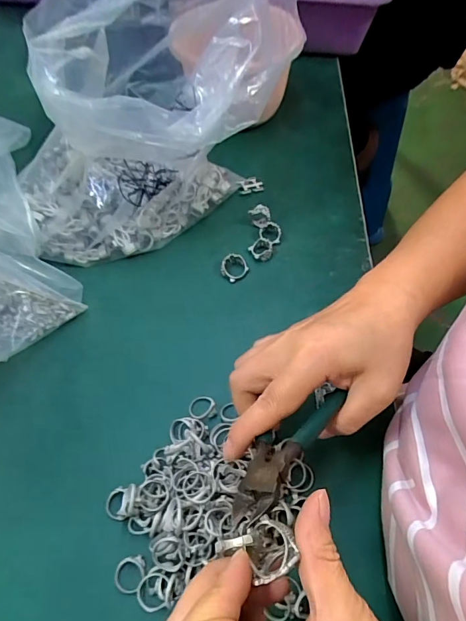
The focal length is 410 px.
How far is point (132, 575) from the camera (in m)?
0.277
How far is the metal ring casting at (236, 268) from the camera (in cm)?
40.7
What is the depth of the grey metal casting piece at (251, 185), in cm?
47.0
